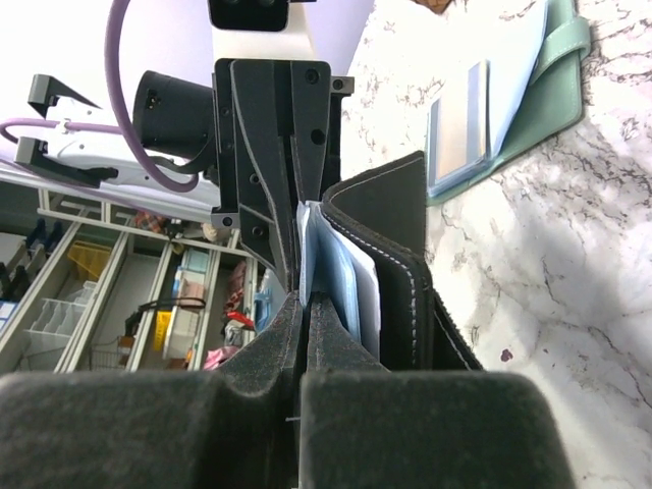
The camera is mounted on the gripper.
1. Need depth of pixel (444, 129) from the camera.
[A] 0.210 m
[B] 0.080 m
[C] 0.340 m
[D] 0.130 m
C
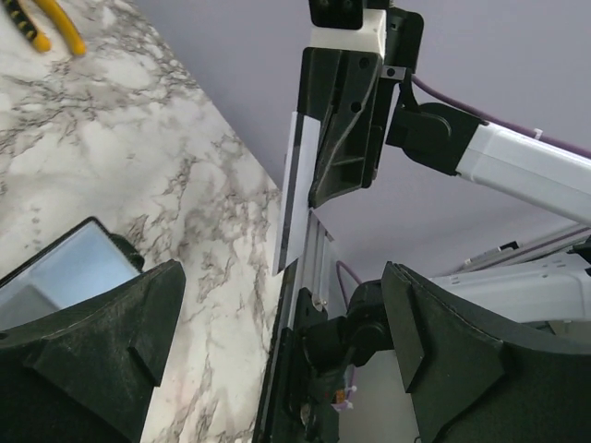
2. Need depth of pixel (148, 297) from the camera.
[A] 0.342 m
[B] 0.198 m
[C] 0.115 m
C
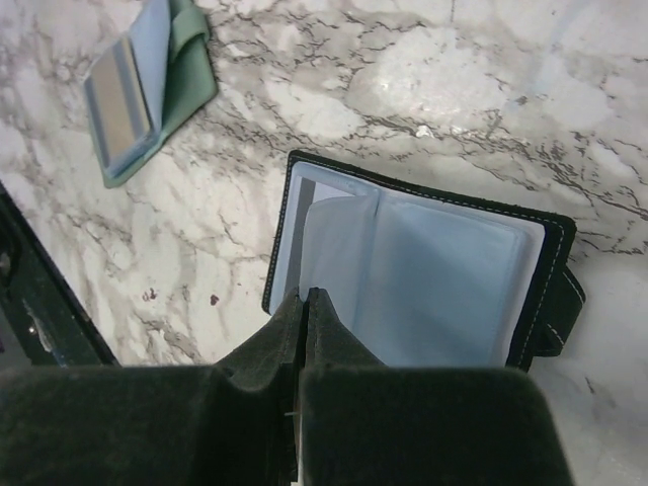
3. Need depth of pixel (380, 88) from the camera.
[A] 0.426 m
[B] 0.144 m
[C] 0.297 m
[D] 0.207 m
D
